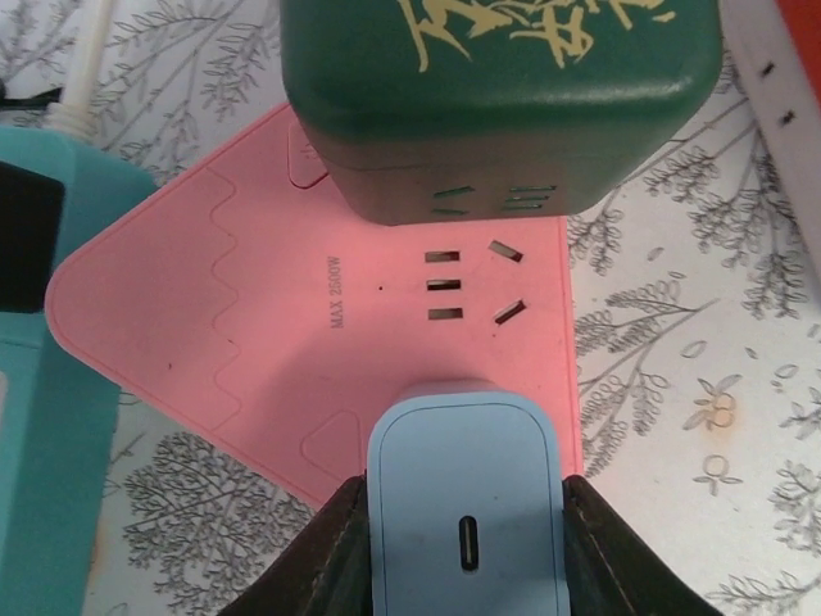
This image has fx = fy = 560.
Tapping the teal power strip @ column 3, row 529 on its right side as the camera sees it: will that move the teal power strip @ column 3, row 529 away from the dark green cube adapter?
Yes.
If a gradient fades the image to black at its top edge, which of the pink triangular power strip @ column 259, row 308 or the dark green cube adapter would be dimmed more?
The dark green cube adapter.
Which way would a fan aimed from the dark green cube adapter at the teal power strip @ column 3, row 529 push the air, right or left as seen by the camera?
Left.
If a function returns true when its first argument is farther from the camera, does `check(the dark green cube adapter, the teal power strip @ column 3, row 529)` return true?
No.
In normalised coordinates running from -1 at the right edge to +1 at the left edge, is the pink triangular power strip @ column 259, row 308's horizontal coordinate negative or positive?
Positive.
